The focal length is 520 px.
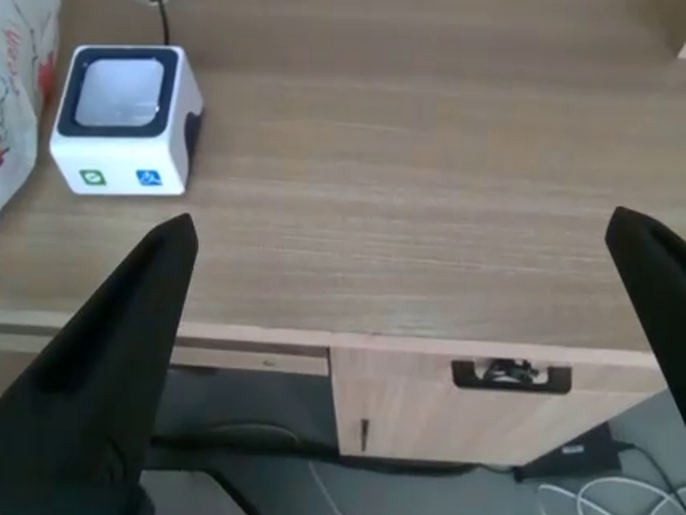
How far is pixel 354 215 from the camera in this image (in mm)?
438

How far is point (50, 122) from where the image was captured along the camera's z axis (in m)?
0.48

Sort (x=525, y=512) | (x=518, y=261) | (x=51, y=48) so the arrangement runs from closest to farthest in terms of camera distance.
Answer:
1. (x=518, y=261)
2. (x=51, y=48)
3. (x=525, y=512)

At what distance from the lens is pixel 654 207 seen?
0.45 m

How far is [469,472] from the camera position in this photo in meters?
1.04

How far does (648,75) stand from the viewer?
52.8 cm

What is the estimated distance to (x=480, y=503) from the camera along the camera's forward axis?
100.4cm

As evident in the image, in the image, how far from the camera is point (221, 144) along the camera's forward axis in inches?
18.59

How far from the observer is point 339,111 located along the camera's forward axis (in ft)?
1.62

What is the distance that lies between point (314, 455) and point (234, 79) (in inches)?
29.98

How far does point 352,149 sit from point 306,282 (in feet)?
0.46

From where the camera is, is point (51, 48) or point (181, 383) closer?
point (51, 48)

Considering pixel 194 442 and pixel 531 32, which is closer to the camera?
pixel 531 32

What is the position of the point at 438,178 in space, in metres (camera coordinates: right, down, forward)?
(0.086, -0.070, 0.458)

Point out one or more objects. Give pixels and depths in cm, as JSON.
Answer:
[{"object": "scanner", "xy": [122, 117], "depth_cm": 41.3}]

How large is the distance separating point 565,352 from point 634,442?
2.710 feet

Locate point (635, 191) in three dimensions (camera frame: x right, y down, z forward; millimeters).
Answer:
(264, -60, 457)

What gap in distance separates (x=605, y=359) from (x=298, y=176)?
0.29 m
